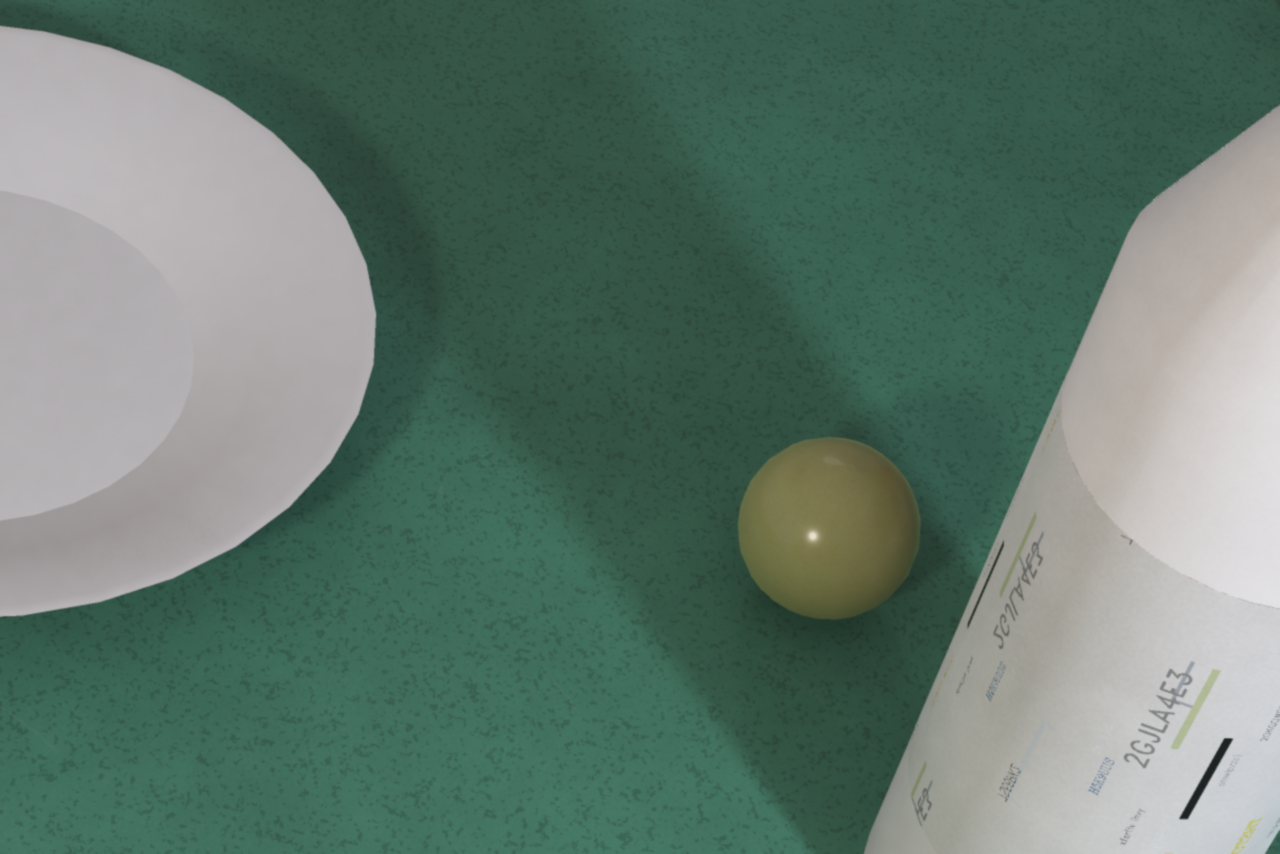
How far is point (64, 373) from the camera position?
0.68 m

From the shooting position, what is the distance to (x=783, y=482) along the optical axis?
2.147 feet

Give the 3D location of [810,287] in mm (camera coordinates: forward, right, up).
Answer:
(757, 45, 37)

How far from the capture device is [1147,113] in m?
0.83

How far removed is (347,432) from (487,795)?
0.306 feet

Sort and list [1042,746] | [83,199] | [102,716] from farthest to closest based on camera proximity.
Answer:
[83,199] → [102,716] → [1042,746]

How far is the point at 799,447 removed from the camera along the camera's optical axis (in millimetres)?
662

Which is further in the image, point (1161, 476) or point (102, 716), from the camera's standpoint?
point (102, 716)

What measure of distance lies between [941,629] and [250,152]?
211mm

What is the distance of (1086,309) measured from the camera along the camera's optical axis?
771 mm

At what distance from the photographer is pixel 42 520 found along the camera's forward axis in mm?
646

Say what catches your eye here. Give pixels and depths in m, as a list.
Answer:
- ball (829, 528): 0.647 m

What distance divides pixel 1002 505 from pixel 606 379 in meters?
0.10

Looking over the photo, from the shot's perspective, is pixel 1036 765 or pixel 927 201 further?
pixel 927 201

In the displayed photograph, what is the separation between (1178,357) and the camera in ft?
1.58

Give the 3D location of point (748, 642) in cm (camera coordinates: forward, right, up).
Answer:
(66.9, 2.5, -5.1)

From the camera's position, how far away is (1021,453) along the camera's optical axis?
0.73 meters

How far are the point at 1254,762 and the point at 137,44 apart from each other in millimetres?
384
